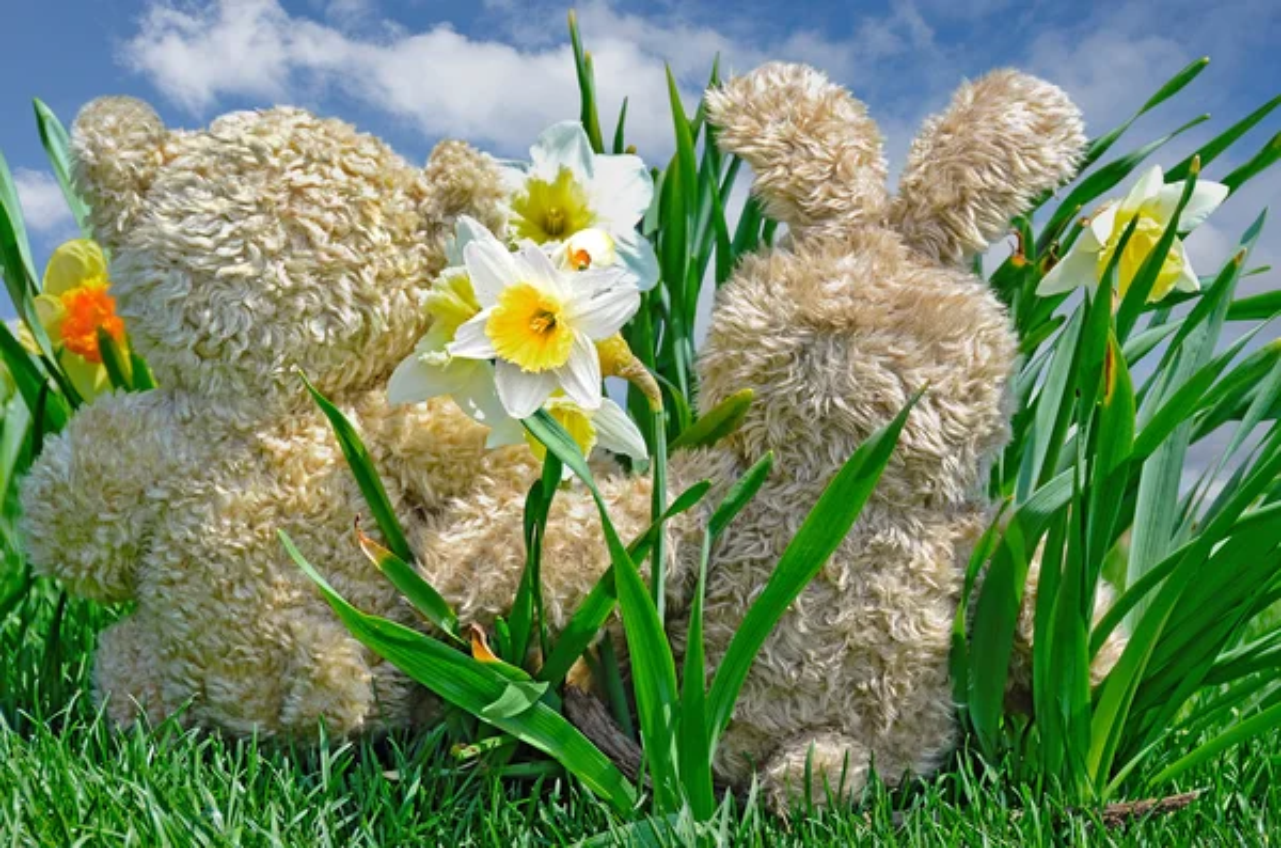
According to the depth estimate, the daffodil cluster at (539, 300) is 27.7 inches from the camera.
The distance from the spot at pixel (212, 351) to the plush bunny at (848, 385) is 11.0 inches.
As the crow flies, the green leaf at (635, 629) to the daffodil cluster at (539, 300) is 5.4 inches.
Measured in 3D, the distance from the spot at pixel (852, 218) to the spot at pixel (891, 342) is 2.9 inches.
